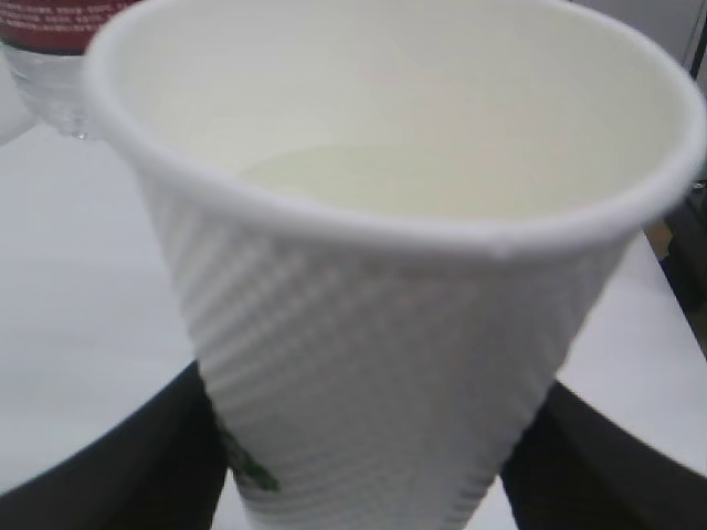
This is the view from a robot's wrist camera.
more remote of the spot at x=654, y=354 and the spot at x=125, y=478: the spot at x=654, y=354
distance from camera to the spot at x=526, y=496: 0.099 m
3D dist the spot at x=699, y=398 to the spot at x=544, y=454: 0.248 m
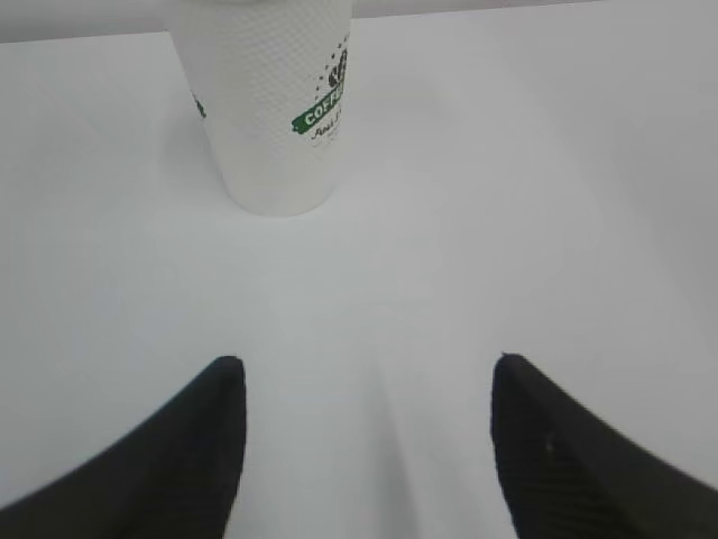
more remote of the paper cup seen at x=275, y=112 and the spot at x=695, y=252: the spot at x=695, y=252
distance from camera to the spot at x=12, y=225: 0.272 m
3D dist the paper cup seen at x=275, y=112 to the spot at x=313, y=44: 0.032 m
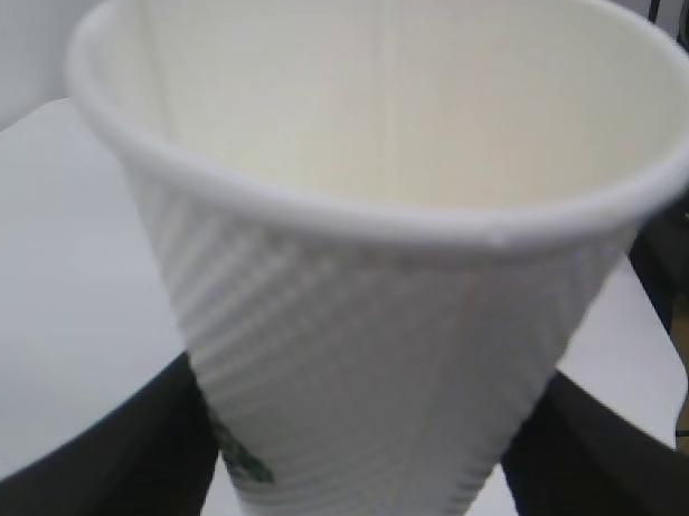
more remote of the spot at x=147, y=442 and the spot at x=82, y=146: the spot at x=82, y=146
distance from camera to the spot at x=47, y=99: 0.627 m
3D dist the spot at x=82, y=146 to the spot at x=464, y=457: 0.583 m
